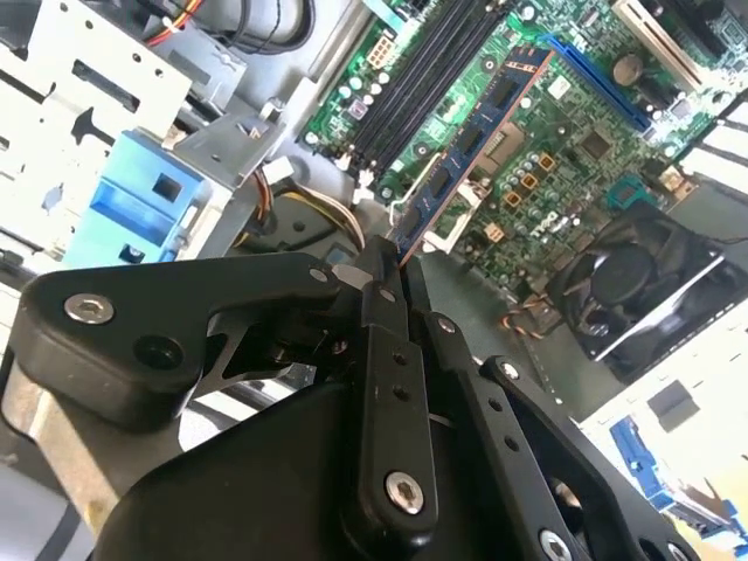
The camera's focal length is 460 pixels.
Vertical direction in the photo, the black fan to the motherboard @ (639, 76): up.
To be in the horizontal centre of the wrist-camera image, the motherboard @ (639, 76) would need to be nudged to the left.
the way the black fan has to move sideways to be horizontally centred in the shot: left.
